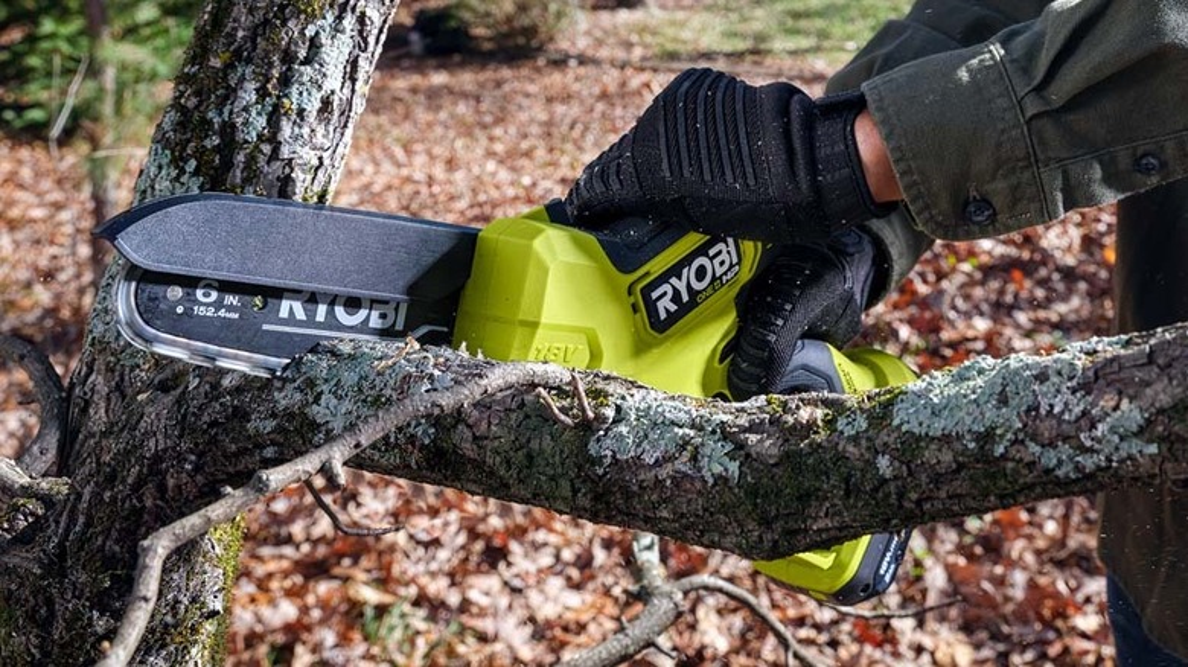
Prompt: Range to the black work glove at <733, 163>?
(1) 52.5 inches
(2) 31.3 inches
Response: (2)

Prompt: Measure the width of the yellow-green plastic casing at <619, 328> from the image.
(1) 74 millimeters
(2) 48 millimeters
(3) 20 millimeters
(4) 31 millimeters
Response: (1)

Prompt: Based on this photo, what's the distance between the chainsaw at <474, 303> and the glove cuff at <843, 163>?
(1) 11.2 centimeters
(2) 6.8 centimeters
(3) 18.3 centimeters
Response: (3)

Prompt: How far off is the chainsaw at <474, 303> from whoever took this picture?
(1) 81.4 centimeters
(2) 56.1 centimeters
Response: (1)

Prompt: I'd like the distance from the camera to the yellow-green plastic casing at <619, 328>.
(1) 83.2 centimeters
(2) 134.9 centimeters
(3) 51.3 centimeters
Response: (1)

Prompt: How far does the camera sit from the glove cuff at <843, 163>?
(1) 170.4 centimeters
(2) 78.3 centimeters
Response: (2)

